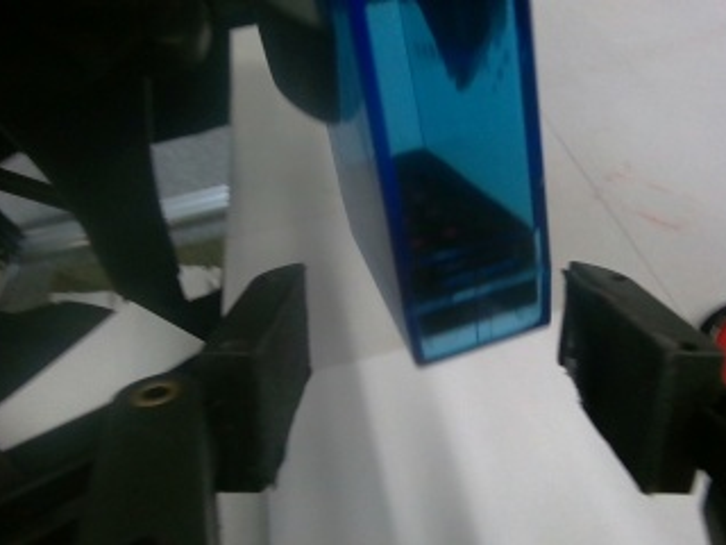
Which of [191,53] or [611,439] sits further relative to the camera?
[191,53]

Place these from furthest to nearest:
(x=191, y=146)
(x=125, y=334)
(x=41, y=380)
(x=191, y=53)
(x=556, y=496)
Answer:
(x=191, y=146) → (x=191, y=53) → (x=125, y=334) → (x=41, y=380) → (x=556, y=496)

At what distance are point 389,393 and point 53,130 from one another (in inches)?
11.77

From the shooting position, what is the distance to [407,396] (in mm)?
198

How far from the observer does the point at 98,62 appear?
273 mm

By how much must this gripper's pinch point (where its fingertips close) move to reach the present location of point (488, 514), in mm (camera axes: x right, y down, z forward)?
(28, 76, 54)

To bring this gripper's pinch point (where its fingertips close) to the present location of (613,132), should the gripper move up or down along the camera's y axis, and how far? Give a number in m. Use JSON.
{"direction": "up", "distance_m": 0.087}

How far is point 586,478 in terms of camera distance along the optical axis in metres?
0.167

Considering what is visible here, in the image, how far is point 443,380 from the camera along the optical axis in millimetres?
199

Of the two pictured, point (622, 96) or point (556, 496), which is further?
point (622, 96)

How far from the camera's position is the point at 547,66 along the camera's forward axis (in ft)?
1.072

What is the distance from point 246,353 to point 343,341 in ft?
0.488

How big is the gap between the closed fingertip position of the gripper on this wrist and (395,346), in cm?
10.4

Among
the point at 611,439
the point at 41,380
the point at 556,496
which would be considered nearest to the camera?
the point at 611,439

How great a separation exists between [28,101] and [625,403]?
1.193 ft

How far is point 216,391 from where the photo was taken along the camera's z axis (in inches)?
2.89

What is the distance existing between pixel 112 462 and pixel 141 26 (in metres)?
0.284

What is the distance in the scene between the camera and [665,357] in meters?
0.067

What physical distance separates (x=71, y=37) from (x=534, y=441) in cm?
29.4

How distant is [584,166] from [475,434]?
0.163 metres

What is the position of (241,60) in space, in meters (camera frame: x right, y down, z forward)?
(-0.095, -0.168, 0.394)

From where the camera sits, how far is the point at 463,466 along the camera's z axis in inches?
6.96

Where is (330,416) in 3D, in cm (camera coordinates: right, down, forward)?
(-1.3, 5.8, 19.8)

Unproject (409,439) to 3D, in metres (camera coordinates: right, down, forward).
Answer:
(0.018, 0.063, 0.187)

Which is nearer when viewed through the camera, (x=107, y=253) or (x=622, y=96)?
(x=622, y=96)

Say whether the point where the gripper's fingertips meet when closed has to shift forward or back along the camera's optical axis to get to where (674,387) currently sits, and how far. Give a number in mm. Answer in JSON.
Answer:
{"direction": "back", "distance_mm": 44}

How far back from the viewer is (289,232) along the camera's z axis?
26.8cm
